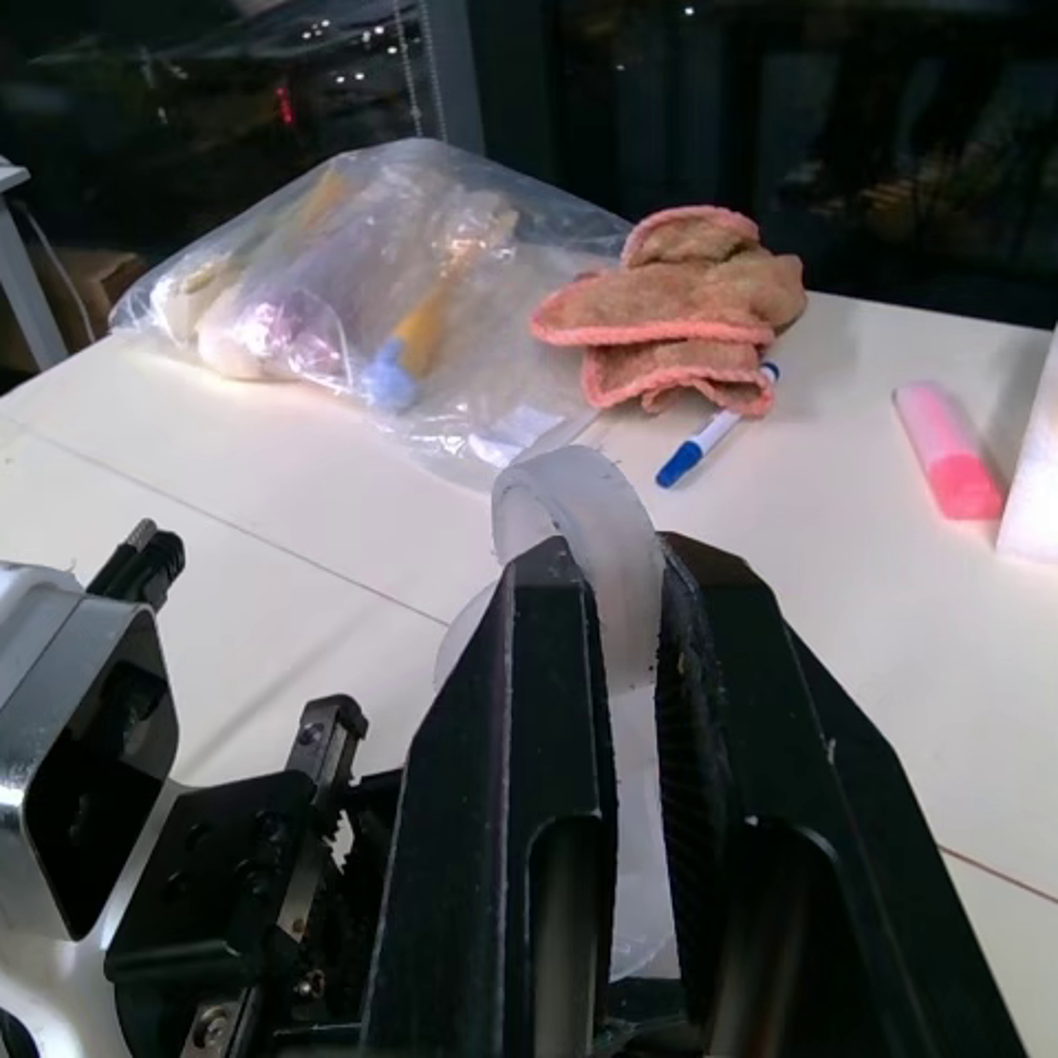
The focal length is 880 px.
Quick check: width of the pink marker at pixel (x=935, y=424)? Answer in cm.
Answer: 2.8 cm.
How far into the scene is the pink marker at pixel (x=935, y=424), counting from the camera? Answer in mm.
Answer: 464 mm.
